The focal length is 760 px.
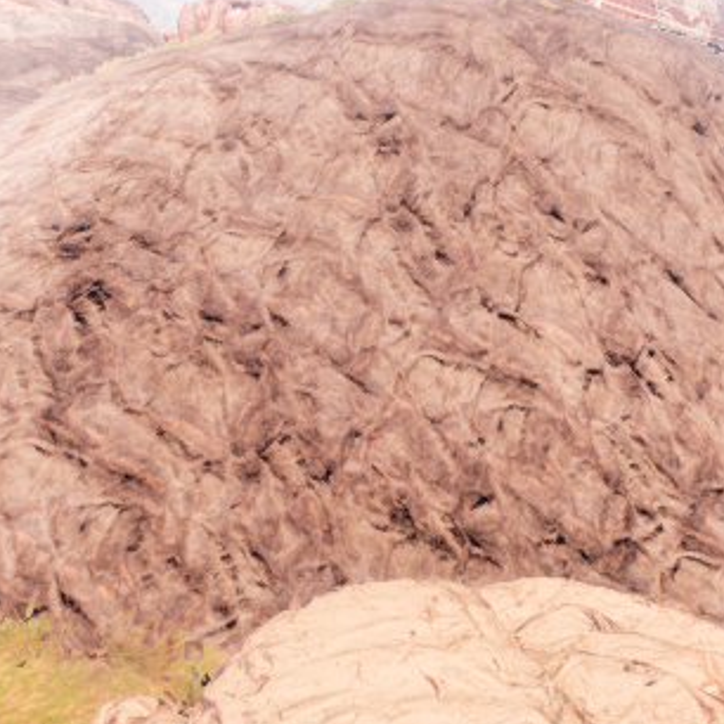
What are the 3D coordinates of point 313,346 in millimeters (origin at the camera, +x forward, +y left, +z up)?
(8863, 526, 154)

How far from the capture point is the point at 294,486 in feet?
25.2

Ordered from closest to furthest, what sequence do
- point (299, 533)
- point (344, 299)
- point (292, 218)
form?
point (299, 533), point (344, 299), point (292, 218)

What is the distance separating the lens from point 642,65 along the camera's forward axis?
1090cm

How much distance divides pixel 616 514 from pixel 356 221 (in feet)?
16.6

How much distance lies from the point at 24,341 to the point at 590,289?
667cm

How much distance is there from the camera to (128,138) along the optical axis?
12250 mm

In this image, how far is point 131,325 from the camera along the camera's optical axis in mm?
9266

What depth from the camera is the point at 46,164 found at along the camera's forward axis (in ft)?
41.6

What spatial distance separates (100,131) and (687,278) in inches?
365

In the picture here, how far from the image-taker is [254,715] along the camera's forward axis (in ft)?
7.34

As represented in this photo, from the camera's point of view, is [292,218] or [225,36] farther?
[225,36]

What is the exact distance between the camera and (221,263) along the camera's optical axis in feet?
32.5

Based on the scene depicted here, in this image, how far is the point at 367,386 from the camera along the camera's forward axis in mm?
8454

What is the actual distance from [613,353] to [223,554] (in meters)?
4.86

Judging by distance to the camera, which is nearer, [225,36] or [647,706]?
[647,706]

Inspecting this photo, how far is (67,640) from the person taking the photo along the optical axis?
6782mm

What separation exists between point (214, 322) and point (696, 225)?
6.24 meters

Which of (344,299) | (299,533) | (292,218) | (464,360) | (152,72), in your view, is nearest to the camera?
(299,533)

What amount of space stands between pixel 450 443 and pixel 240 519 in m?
2.29

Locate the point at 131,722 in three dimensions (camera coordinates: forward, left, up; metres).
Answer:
(2.77, 0.84, -1.33)

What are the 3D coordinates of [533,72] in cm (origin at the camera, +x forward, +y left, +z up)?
(1100, -249, 411)
